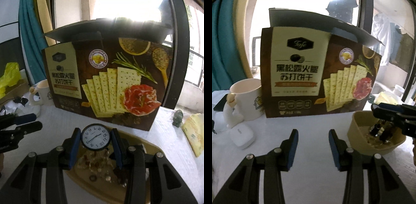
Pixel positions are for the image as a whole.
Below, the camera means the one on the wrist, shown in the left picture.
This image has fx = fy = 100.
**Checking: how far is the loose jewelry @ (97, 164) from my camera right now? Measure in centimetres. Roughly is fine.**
It's roughly 16 cm from the lens.

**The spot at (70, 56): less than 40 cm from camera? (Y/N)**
Y.

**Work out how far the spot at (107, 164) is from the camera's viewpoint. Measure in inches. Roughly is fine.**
6 in.

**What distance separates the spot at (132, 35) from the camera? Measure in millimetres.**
The depth is 142 mm.

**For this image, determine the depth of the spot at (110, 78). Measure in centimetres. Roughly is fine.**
That's 19 cm.

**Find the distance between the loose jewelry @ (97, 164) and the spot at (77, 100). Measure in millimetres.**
About 176 mm apart.

